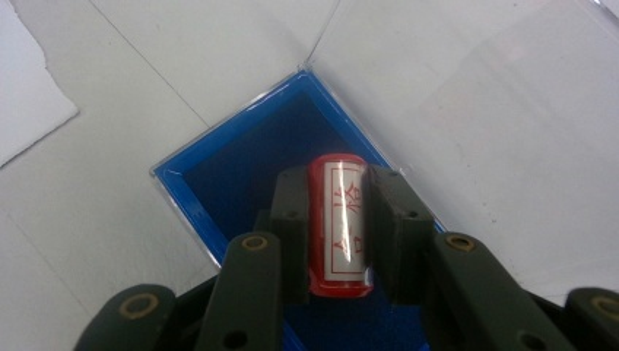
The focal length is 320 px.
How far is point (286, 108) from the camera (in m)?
0.145
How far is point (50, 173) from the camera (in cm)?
14.5
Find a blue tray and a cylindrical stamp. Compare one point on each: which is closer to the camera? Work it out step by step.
Blue tray: pixel (292, 127), depth ≈ 14.3 cm
Cylindrical stamp: pixel (340, 274), depth ≈ 8.3 cm
Comparison: 8.3 < 14.3
Closer: cylindrical stamp
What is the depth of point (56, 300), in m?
0.134
